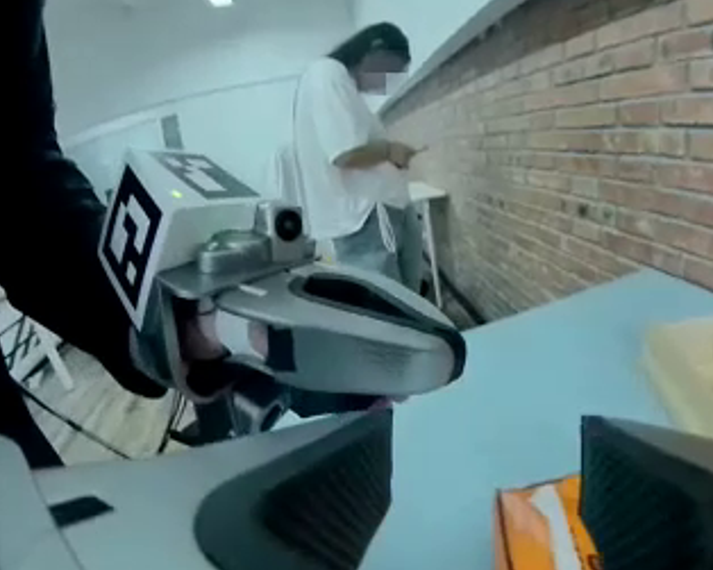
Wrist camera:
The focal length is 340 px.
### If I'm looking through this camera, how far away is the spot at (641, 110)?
45.8 cm

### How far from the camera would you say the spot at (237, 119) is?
434.2 cm

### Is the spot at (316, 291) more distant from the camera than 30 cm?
No

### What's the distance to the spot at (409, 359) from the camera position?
13.6 cm

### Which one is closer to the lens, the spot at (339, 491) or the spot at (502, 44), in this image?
The spot at (339, 491)

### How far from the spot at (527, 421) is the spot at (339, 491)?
36.1 cm

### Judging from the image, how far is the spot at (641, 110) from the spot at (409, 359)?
71.6 cm

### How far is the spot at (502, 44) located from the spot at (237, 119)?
418.7 cm

